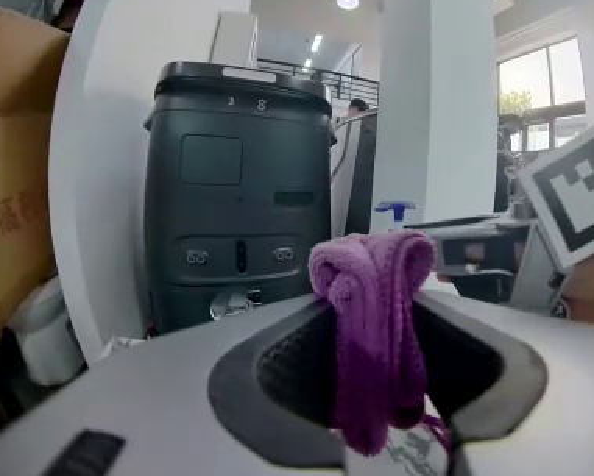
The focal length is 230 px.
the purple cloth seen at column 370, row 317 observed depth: 4in
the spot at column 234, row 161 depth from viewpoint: 24in
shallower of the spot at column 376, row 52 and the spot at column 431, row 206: the spot at column 431, row 206
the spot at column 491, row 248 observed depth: 5in
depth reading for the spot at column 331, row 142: 29in
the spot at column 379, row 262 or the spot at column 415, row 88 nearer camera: the spot at column 379, row 262
